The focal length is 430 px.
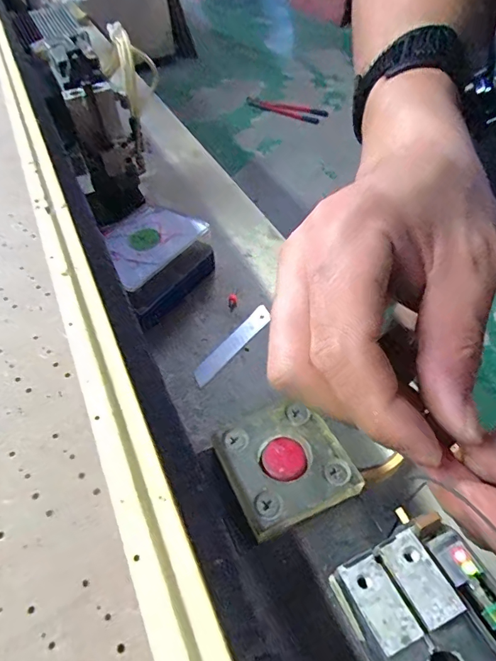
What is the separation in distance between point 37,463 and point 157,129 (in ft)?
1.981

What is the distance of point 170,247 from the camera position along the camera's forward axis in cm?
39.0

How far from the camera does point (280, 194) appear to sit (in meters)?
1.800

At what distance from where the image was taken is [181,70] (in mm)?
2528

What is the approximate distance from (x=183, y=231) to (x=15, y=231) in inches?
8.37

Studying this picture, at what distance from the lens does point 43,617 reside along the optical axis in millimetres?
96

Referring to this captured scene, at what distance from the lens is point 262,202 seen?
1.775m

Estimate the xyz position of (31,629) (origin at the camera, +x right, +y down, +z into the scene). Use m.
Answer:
(-0.049, 0.068, 0.095)

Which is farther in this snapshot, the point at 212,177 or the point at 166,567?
the point at 212,177

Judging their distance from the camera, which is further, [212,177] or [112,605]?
[212,177]

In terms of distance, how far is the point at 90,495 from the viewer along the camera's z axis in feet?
0.375

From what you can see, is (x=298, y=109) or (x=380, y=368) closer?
(x=380, y=368)

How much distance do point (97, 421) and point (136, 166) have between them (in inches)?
14.77

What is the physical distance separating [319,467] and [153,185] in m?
0.488

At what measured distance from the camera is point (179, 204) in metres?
0.537

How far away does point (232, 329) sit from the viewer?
38.7 cm

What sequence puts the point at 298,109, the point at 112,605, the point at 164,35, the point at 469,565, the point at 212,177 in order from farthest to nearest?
the point at 164,35 → the point at 298,109 → the point at 212,177 → the point at 469,565 → the point at 112,605

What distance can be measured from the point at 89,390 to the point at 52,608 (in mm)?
61

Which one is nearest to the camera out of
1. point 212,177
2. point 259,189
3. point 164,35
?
point 212,177

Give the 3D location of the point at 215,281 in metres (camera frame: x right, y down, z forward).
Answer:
(-0.032, -0.049, 0.434)

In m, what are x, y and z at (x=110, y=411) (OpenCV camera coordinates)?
(-0.043, 0.025, 0.132)

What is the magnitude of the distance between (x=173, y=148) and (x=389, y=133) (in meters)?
0.459

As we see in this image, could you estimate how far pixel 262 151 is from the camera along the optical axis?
188.1 centimetres
